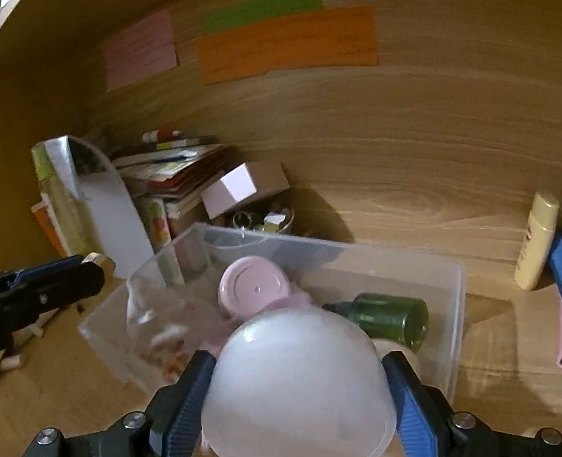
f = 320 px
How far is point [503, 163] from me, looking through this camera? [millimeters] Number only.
260
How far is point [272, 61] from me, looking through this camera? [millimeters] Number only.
314
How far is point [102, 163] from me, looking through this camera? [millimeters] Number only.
293
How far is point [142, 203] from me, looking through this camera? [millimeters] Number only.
341
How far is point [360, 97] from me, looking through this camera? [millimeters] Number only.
298
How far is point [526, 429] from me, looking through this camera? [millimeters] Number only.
139
